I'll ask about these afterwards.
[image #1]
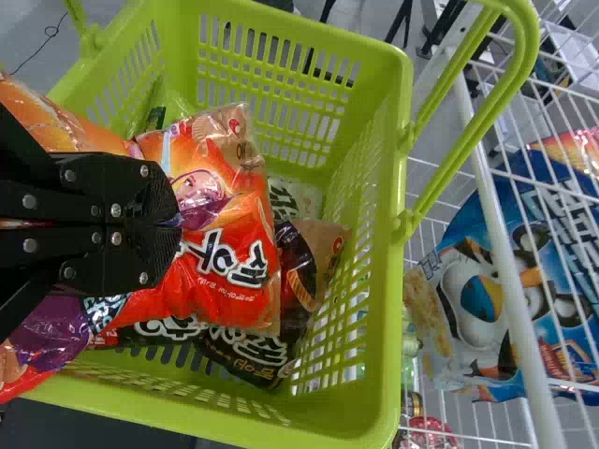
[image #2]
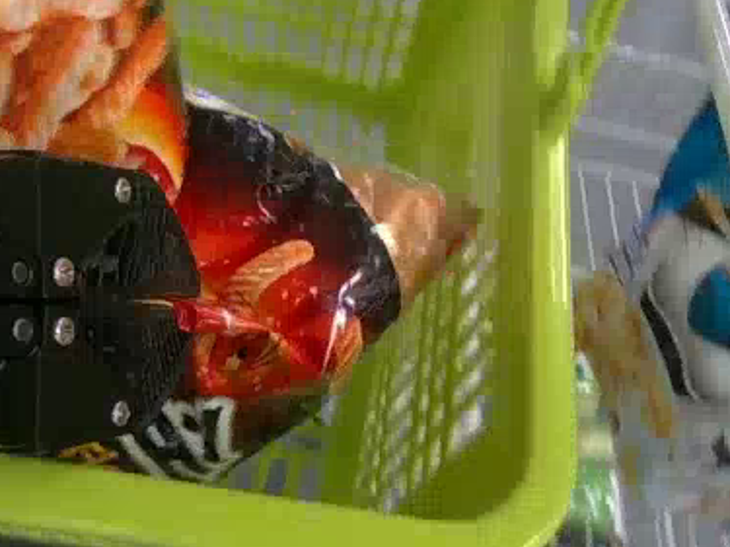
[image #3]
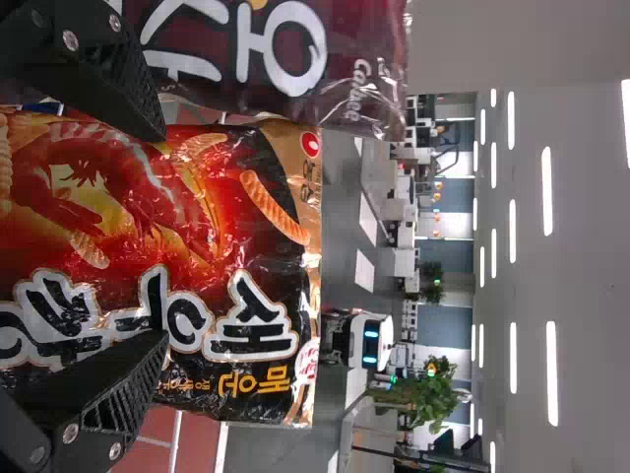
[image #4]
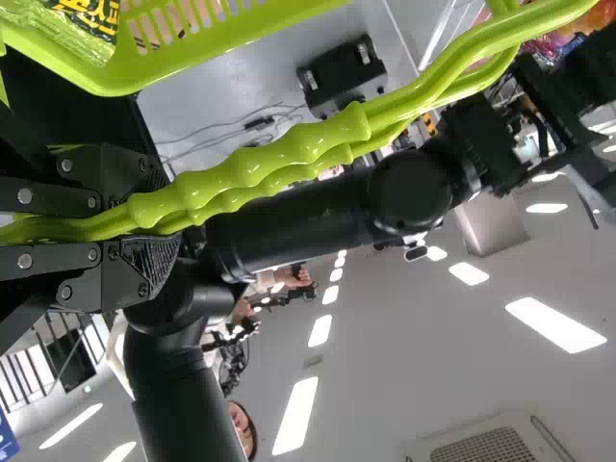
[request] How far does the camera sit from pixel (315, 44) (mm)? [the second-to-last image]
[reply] roughly 207 millimetres
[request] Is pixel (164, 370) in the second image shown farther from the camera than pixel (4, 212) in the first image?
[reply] yes
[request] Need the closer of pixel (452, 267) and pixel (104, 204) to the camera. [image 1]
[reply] pixel (104, 204)
